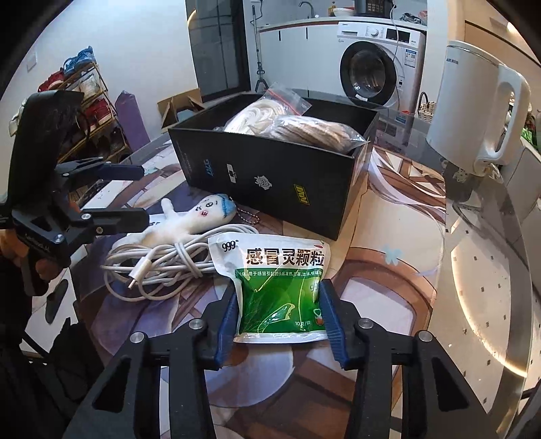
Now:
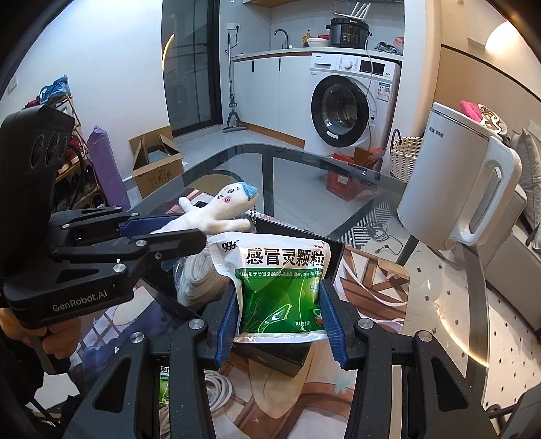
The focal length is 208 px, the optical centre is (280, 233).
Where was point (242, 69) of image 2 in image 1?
[269, 38]
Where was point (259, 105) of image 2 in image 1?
[287, 72]
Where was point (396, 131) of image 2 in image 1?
[423, 93]
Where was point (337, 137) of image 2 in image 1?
[366, 99]
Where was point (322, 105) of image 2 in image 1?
[350, 69]
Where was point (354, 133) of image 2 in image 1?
[382, 96]
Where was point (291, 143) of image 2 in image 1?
hidden
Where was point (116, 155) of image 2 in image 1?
[144, 116]
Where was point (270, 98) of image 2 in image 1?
[298, 65]
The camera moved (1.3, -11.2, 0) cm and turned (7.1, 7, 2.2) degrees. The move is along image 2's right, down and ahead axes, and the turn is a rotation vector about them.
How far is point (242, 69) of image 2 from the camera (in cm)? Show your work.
Match in image 1: (269, 38)
Lens distortion: too large to triangulate
Estimated depth ≈ 163.6 cm
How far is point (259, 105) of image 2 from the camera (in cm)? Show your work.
Match in image 1: (287, 72)
Lens distortion: too large to triangulate
Estimated depth ≈ 176.8 cm
